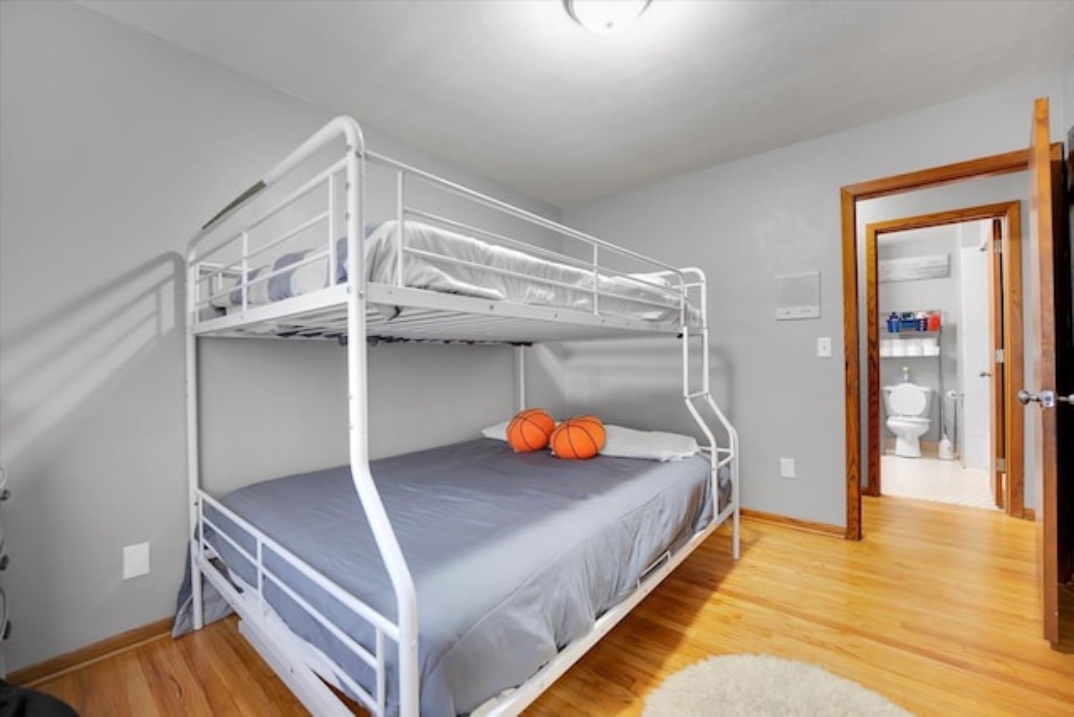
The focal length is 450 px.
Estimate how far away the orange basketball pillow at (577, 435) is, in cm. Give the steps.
Edge pixels: (550, 437), (606, 437)
True size ~ 28.5 cm
Apparent size = 606 - 550 = 56 px
Depth = focal length * true size / apparent size = 450 * 28.5 / 56 = 229.0 cm
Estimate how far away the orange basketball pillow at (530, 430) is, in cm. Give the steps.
Edge pixels: (506, 428), (555, 428)
True size ~ 26.8 cm
Apparent size = 555 - 506 = 49 px
Depth = focal length * true size / apparent size = 450 * 26.8 / 49 = 246.1 cm
